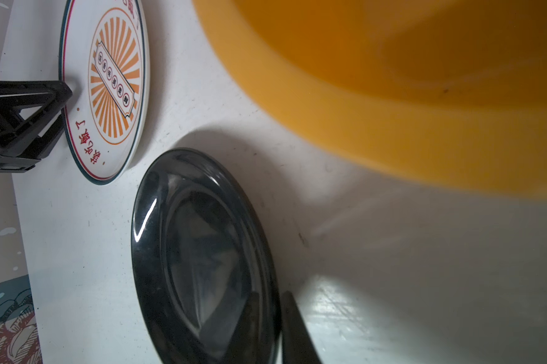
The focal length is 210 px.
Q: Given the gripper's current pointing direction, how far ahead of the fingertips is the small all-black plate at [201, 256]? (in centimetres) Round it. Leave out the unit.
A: 4
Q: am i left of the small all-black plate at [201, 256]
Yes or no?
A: no
